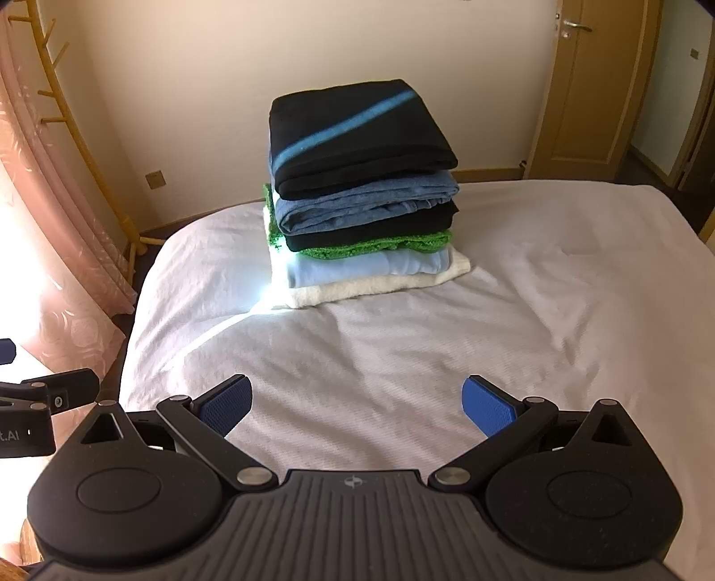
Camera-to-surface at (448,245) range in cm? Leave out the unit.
55.2
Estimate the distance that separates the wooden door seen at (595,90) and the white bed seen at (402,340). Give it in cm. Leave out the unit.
177.0
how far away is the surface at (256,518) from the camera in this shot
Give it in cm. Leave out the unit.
4.6
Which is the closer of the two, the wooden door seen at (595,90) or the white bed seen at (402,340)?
white bed
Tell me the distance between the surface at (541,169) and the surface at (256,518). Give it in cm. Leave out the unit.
200.9
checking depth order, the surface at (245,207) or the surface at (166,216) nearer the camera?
surface at (245,207)
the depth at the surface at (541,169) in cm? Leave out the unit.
156.5
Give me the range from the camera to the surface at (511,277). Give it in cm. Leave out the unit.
53.0
